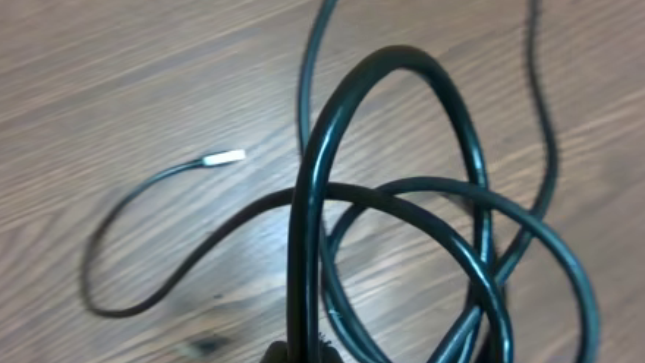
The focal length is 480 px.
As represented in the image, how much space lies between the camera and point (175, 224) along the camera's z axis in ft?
1.279

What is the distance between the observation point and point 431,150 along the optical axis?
442mm

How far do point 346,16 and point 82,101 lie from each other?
0.252 m

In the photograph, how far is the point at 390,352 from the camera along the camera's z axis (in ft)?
1.286

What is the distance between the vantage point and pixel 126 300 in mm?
370

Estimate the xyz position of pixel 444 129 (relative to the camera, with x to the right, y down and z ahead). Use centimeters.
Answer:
(11.3, -4.8, 44.8)

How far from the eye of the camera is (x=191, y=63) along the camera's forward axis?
42.6 centimetres

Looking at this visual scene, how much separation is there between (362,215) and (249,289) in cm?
11.5

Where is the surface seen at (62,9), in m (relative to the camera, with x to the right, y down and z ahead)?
(-0.232, -0.153, 0.420)

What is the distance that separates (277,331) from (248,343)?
2.5cm

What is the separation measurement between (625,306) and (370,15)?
35.9 cm

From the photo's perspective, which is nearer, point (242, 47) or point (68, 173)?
point (68, 173)

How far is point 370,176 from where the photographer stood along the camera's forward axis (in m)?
0.426

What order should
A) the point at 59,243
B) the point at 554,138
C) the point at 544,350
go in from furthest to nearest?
1. the point at 554,138
2. the point at 544,350
3. the point at 59,243

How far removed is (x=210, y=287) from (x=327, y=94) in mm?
199

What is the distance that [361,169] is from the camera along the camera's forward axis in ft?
1.397

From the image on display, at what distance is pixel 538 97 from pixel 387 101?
0.153 metres

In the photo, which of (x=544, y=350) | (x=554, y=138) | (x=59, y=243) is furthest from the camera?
(x=554, y=138)

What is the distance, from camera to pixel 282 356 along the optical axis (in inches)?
3.28

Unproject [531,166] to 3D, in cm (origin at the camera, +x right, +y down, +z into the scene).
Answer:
(19.6, -1.4, 45.3)

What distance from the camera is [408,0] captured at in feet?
1.563

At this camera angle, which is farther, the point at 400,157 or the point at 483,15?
the point at 483,15

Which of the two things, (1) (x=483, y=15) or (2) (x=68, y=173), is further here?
(1) (x=483, y=15)
